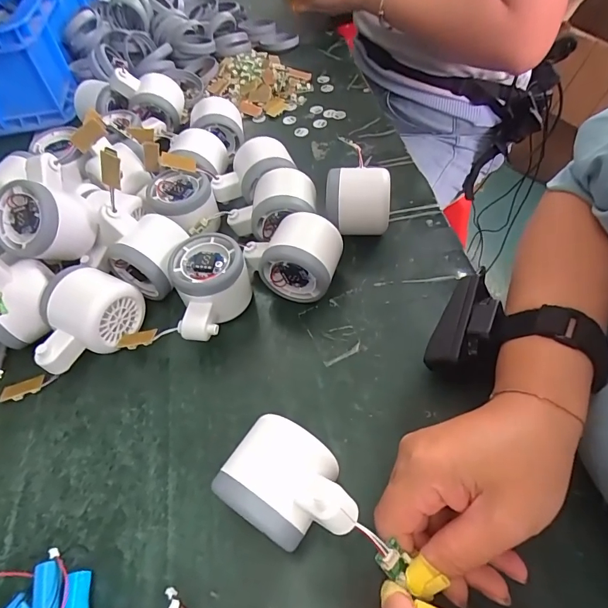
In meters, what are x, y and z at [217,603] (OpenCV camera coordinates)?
(-0.050, 0.171, 0.236)

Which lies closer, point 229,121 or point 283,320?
point 283,320

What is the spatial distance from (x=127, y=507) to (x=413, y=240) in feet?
1.02

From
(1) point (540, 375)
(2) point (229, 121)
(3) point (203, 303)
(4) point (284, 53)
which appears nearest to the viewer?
(1) point (540, 375)

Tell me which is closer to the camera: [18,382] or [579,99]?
[18,382]

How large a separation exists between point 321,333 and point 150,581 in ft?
0.65

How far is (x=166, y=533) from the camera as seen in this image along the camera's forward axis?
26.0cm

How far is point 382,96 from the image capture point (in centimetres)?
71.8

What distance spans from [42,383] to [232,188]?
23.5cm

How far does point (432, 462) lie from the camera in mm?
211

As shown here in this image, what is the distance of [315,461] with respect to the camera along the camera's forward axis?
23.1 centimetres

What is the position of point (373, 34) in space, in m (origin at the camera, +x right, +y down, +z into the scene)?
(0.113, -0.435, 0.666)

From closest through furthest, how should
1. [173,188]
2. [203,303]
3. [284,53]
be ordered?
1. [203,303]
2. [173,188]
3. [284,53]

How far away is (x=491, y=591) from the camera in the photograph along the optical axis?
0.22 metres

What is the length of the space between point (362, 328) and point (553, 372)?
140 mm

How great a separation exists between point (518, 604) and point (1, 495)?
1.074 ft

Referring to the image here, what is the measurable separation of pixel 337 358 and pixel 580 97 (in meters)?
1.27

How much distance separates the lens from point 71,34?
1.906 feet

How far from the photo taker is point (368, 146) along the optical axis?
468mm

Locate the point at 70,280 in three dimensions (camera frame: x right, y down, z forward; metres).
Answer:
(-0.174, -0.017, 0.307)

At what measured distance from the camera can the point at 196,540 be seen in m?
0.26

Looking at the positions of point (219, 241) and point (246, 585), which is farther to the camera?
point (219, 241)

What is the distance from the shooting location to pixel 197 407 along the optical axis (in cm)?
30.8
